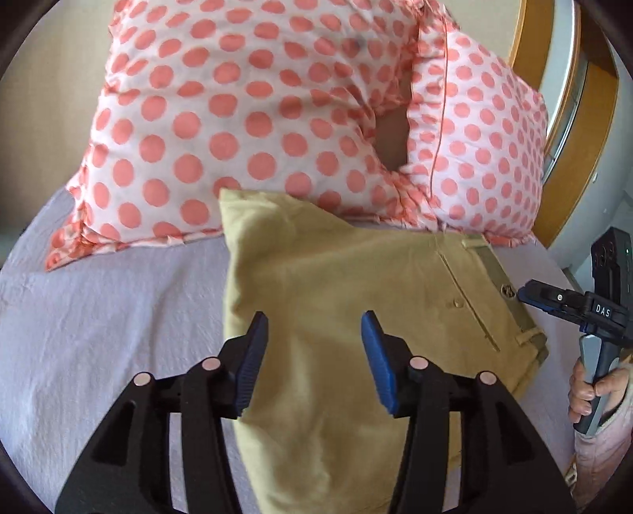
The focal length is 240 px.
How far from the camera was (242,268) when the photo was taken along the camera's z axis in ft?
0.550

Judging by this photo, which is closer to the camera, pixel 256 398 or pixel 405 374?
pixel 405 374

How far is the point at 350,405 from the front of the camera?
5.14 inches

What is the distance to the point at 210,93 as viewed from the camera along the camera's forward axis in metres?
0.181

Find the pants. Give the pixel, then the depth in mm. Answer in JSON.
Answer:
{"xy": [356, 296], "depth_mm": 195}

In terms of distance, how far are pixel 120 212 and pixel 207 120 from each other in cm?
12.6

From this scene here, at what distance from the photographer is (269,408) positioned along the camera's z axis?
0.123m

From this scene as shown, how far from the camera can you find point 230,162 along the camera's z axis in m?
0.208

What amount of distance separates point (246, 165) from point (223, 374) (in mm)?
196

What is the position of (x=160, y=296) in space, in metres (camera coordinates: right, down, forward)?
(-0.134, 0.033, 0.176)

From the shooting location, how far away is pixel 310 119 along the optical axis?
23.5 cm

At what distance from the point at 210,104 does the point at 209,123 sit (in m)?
0.022

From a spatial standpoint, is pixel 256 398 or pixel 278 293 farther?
pixel 278 293

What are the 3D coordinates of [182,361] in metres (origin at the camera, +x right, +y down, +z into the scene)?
(-0.097, 0.074, 0.145)

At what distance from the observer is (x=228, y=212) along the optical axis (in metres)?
0.198

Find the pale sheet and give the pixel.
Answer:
[98,316]

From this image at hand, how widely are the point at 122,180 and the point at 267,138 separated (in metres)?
0.153

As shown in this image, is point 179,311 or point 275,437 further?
point 179,311

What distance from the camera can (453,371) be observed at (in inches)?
6.08
